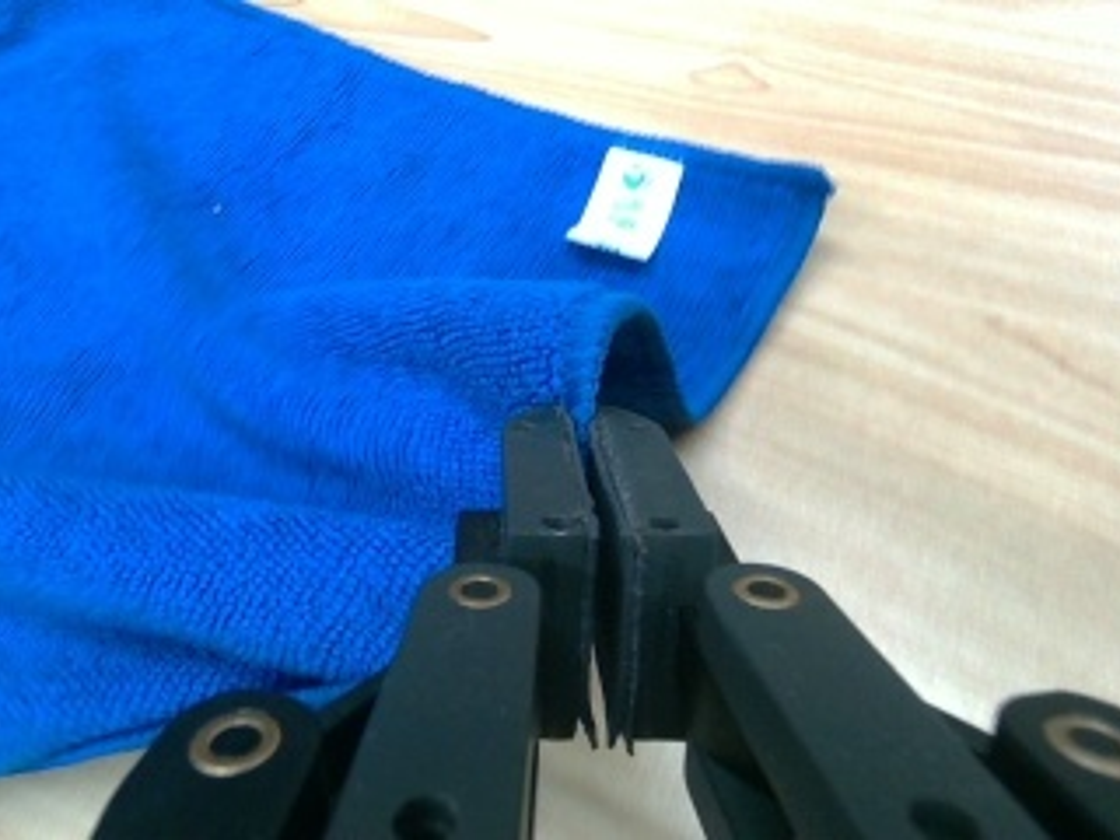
(1) In the robot's view, is the label wider than 4 cm? Reply YES or NO.
Solution: NO
(2) With the cloth at (120,351) as the reference, is the label down or up on screen?
Solution: up
(3) The cloth at (120,351) is the destination. Which way should the label be pushed: left or right?
Solution: left
